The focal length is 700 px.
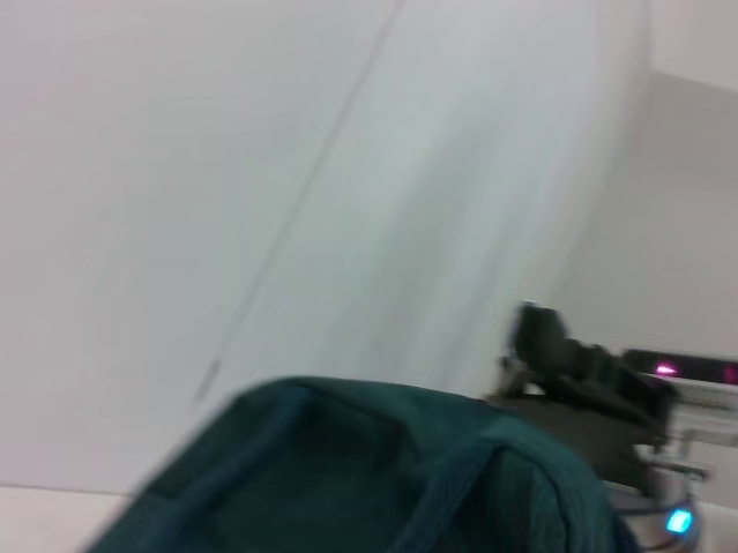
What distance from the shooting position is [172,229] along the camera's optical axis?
1.908 feet

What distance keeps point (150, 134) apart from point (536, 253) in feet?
3.565

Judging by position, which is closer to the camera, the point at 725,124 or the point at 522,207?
the point at 522,207

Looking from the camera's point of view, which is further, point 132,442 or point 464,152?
point 464,152

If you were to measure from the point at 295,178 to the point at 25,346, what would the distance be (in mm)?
297

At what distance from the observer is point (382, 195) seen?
0.851 meters

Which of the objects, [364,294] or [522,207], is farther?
[522,207]

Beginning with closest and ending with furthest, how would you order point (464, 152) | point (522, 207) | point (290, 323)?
point (290, 323)
point (464, 152)
point (522, 207)

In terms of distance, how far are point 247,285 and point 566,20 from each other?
741 millimetres

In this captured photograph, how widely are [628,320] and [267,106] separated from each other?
1290 mm

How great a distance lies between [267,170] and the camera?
655 mm

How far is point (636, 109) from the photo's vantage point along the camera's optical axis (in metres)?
1.754

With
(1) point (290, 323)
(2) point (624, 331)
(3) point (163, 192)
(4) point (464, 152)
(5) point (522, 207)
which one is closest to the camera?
(3) point (163, 192)

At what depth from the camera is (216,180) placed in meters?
0.605

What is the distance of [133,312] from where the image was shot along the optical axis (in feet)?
1.893

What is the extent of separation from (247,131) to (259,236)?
0.109 m

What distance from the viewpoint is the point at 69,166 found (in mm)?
483

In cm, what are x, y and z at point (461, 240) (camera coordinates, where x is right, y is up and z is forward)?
(14.5, 5.6, 110.8)

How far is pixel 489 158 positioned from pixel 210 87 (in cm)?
59.9

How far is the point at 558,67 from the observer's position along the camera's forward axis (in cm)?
117.6

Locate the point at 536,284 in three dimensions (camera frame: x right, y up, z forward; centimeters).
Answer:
(37.2, -1.8, 157.0)

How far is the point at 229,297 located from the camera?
2.211 ft

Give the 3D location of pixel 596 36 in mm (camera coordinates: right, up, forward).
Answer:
(407, 431, 1279)
